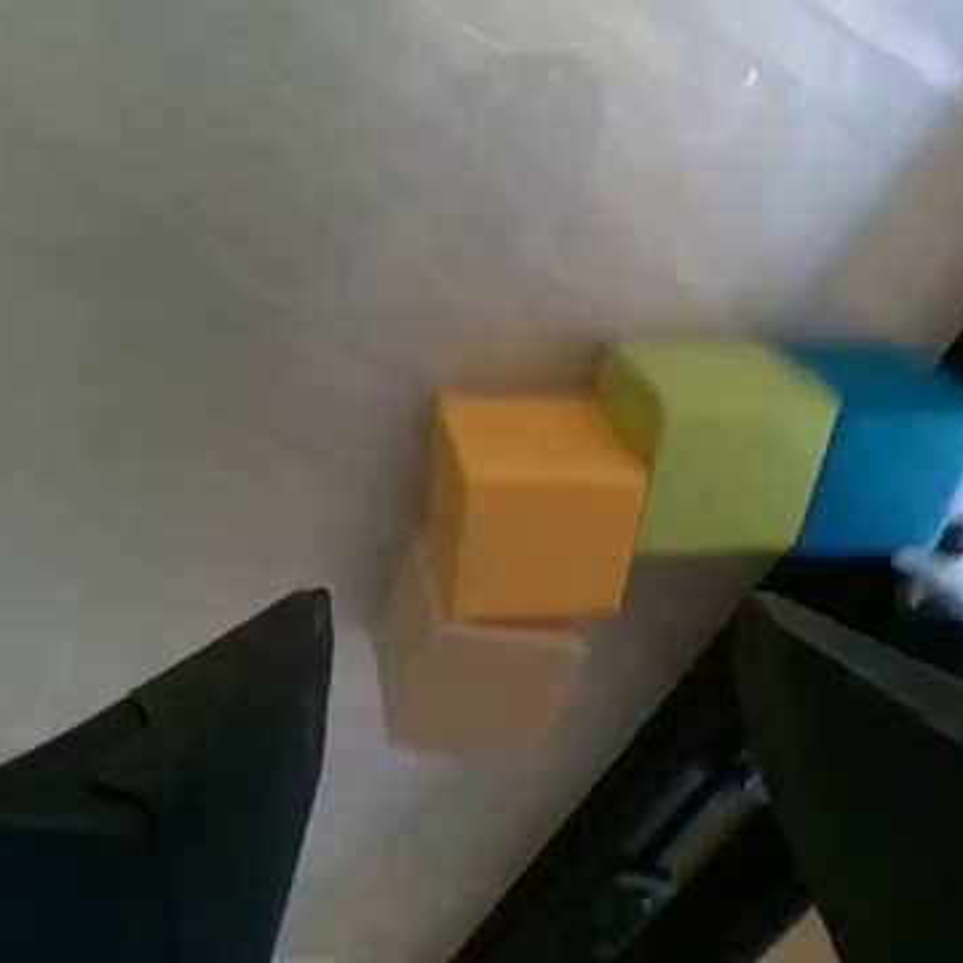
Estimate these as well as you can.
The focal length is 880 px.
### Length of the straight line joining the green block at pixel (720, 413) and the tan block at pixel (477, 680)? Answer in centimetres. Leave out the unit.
6.3

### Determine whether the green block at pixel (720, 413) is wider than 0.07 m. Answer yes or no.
No.

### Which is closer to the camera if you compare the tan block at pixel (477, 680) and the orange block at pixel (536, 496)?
orange block

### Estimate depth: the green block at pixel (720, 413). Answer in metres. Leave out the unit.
0.137

